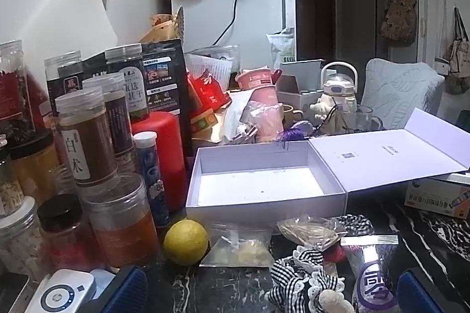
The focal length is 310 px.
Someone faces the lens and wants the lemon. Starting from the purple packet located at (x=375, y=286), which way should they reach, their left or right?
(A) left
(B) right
(B)
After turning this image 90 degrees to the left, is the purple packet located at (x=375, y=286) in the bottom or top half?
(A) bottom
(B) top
(B)
